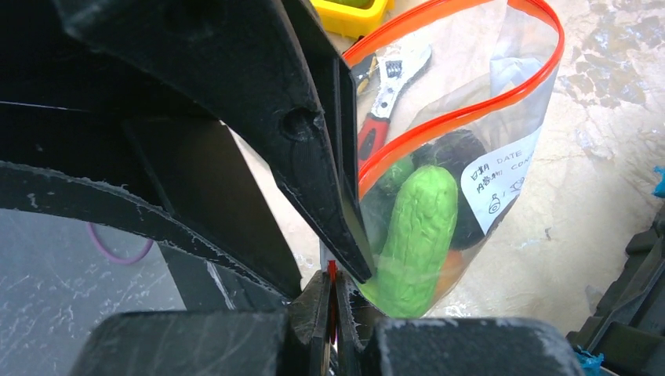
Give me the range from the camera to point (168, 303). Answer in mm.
398 millimetres
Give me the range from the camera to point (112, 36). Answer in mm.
42 millimetres
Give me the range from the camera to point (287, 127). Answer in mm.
74 millimetres
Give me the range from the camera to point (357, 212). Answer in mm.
126 millimetres
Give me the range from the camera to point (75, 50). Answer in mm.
62 millimetres
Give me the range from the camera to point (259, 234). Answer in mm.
123 millimetres
